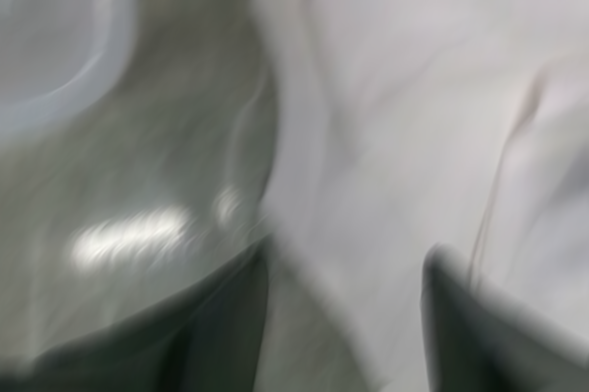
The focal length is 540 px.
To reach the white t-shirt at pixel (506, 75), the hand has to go right.
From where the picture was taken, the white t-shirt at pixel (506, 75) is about 33.5cm away.
